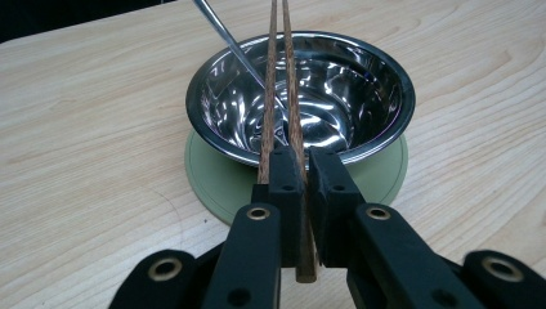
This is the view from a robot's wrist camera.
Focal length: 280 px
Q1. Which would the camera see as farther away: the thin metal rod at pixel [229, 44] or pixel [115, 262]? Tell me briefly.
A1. Probably the thin metal rod at pixel [229, 44].

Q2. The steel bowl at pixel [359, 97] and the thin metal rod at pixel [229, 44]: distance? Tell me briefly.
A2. Around 10.0 centimeters, point to point.

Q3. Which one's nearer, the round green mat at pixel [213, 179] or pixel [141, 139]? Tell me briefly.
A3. The round green mat at pixel [213, 179].

